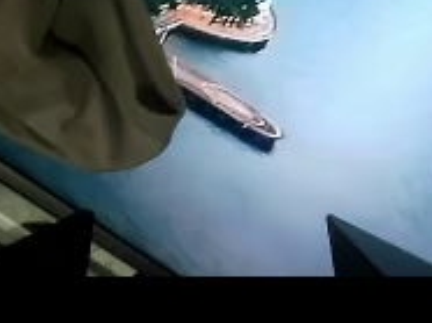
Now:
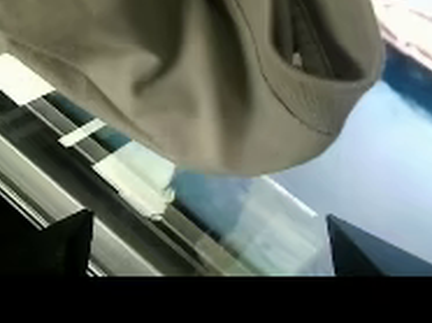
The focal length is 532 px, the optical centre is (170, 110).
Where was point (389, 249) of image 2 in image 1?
on the gripper
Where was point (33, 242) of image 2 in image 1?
on the gripper
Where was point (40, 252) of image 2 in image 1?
on the gripper
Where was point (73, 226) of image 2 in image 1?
on the gripper
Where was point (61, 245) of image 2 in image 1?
on the gripper
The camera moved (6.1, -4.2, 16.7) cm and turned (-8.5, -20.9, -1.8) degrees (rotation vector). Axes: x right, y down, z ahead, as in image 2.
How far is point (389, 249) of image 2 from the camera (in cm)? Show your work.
In image 1: it moves with the camera, so can't triangulate
Depth by eye ≈ 15.5 cm
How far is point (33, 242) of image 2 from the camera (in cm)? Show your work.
In image 1: it moves with the camera, so can't triangulate
Depth by eye ≈ 15.7 cm
